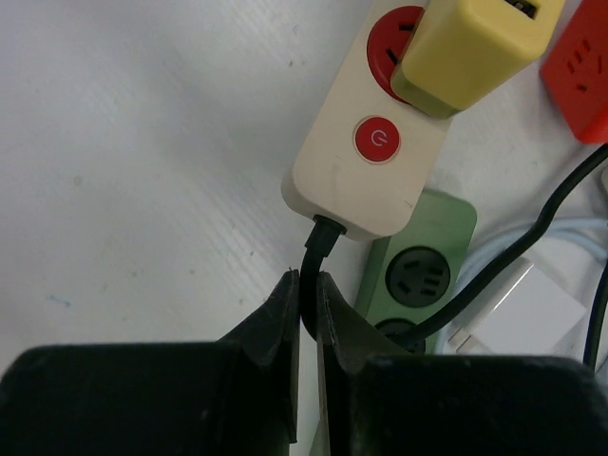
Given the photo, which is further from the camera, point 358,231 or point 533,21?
point 358,231

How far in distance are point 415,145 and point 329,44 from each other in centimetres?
11.1

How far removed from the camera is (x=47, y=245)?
22.8cm

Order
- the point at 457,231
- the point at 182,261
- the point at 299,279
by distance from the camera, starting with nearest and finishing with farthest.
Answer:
the point at 299,279, the point at 457,231, the point at 182,261

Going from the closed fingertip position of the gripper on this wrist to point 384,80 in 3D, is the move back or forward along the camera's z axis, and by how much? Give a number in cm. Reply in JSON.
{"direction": "back", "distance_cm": 2.3}

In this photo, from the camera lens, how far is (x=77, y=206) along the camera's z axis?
22.3 centimetres

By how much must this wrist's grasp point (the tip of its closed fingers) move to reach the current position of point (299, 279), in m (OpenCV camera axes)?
(-0.003, -0.002, -0.018)

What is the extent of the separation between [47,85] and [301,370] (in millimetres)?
232

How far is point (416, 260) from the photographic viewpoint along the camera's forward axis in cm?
20.9

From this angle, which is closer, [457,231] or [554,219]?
[457,231]

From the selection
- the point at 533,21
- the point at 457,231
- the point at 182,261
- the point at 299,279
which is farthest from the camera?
the point at 182,261

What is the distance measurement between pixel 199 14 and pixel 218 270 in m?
0.15

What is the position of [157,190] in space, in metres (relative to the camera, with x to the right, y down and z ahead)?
(-0.092, -0.026, 0.223)

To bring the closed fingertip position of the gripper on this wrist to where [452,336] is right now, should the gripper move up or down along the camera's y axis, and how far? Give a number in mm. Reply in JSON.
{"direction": "down", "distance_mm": 50}

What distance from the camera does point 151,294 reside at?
238mm

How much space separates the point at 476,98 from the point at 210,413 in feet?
0.38

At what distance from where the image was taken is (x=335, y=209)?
12.8 centimetres

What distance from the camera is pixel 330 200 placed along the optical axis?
127 millimetres

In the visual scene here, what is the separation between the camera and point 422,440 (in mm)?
29

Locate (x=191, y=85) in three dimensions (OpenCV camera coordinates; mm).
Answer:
(-68, -84, 210)

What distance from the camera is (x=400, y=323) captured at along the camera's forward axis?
218 mm

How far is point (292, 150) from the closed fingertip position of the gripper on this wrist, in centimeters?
9.8

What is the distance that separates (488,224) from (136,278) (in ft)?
0.74

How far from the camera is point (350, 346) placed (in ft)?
0.25

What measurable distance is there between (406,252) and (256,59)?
0.447 ft

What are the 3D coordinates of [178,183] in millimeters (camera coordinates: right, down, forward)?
(-80, -30, 223)

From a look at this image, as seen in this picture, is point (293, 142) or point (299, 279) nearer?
point (299, 279)
